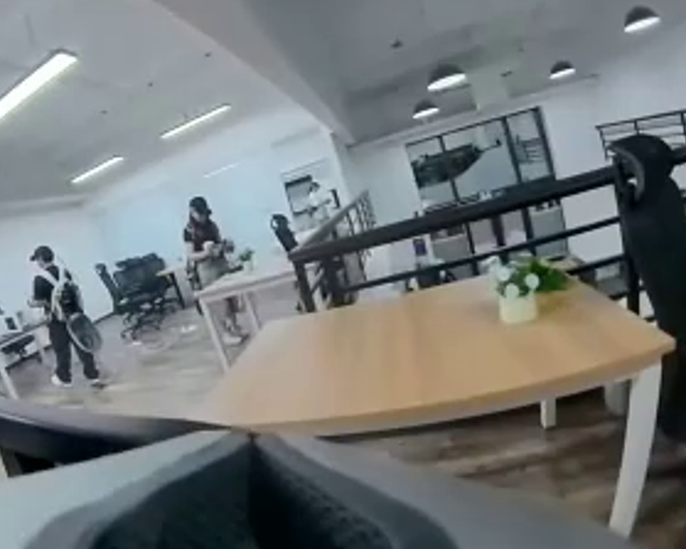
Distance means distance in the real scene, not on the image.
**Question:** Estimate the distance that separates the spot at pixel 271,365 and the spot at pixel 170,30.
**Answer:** 3.98 meters

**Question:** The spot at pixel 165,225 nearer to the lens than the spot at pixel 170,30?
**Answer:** no

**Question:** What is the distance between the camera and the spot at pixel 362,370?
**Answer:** 1.03 meters

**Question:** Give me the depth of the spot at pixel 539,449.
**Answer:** 1.50 meters

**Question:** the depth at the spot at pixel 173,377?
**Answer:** 3.21 meters

